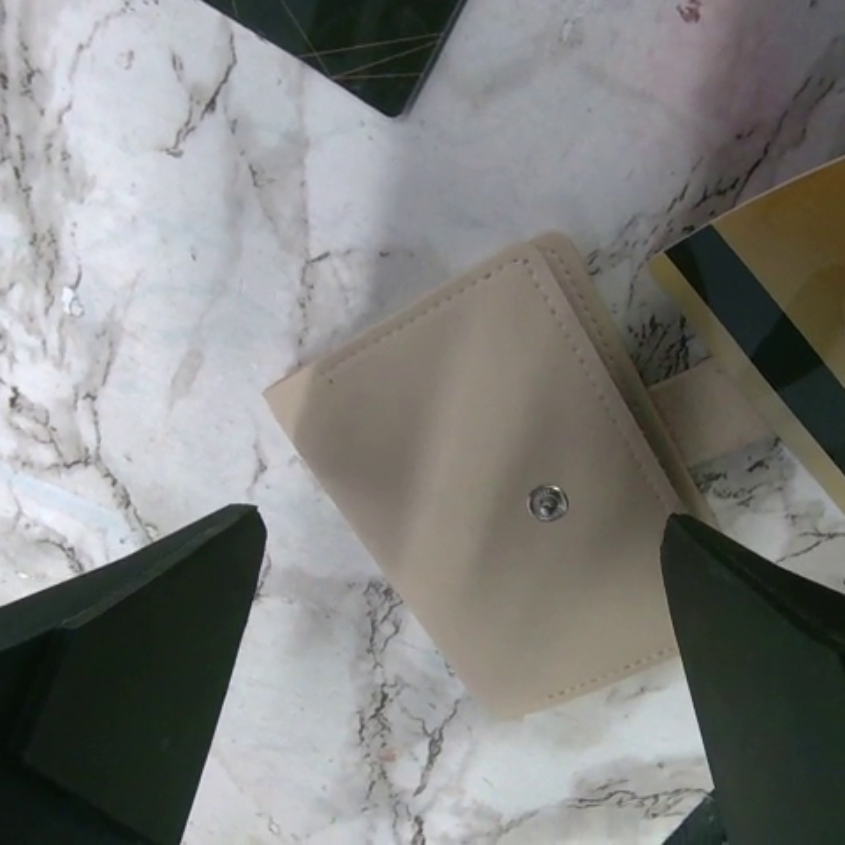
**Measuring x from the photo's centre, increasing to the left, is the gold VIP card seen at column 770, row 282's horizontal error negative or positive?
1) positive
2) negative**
2) negative

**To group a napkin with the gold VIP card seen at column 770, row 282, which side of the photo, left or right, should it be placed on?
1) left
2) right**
2) right

